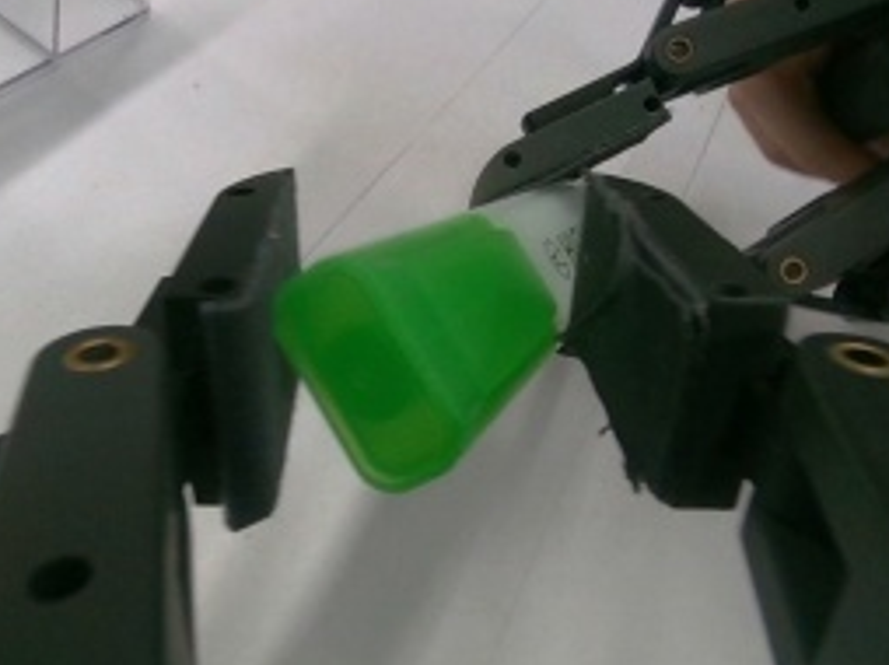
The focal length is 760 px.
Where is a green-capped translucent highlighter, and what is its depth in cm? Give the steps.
Location: (421, 320)
Edge pixels: (420, 232), (484, 424)
Size in the image = sqrt((484 - 420)**2 + (424 - 232)**2) = 202 px
Actual size ~ 2.5 cm
Depth = focal length * actual size / size in the image = 760 * 2.5 / 202 = 9.4 cm
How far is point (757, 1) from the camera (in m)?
0.141
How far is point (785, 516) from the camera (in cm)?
7.8
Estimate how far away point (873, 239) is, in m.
0.138
